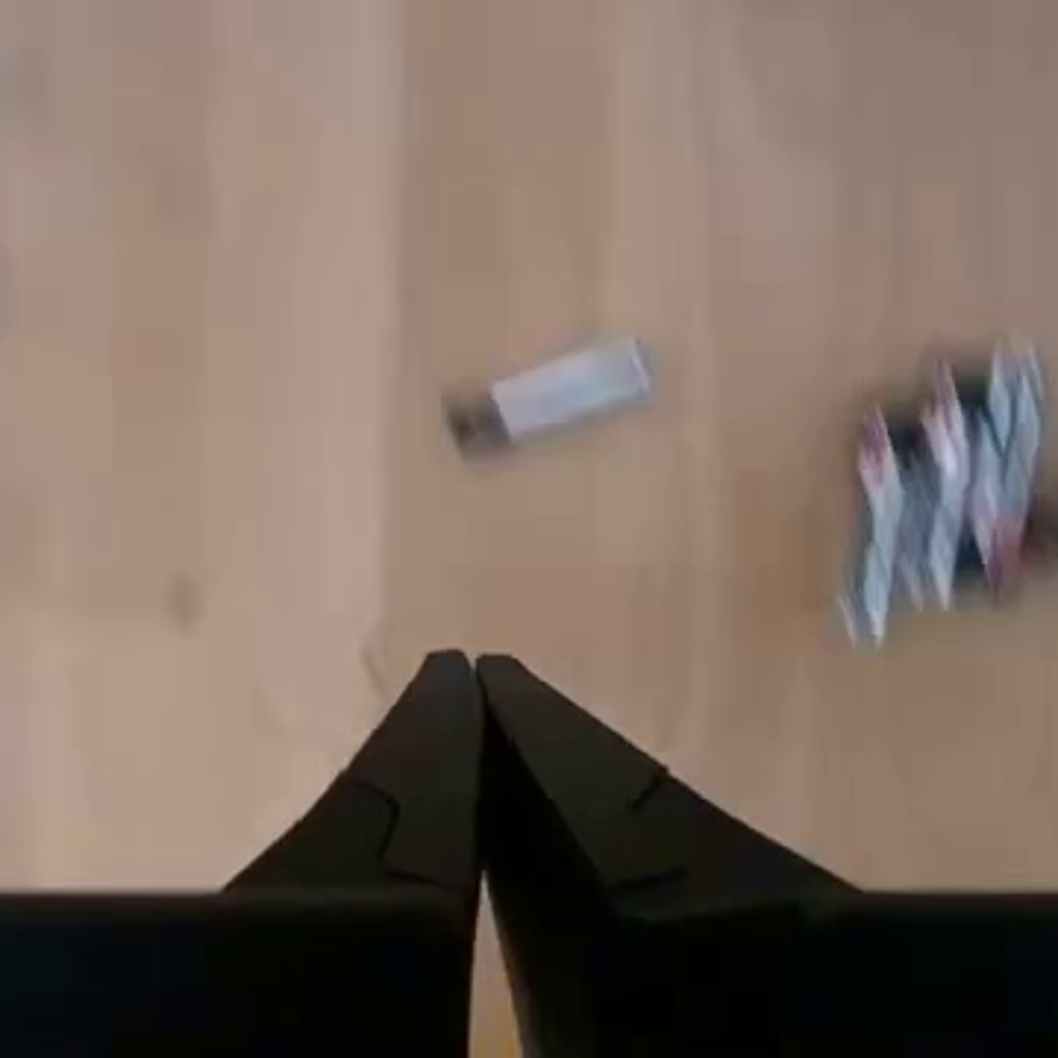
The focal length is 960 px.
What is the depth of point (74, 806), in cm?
24.3
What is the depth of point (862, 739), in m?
0.188
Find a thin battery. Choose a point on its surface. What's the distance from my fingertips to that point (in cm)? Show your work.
Where the fingertips would meet: pixel (489, 705), depth ≈ 11.0 cm
Thin battery: pixel (601, 380), depth ≈ 19.9 cm
Ahead = object depth − fingertip depth = 19.9 − 11.0 = 8.9 cm
Right of the fingertips ≈ 3.2 cm
Down from the fingertips ≈ -5.2 cm
Distance = √(ahead² + right² + down²) = √(8.9² + 3.2² + (-5.2)²) = 10.8 cm
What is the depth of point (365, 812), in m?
0.068
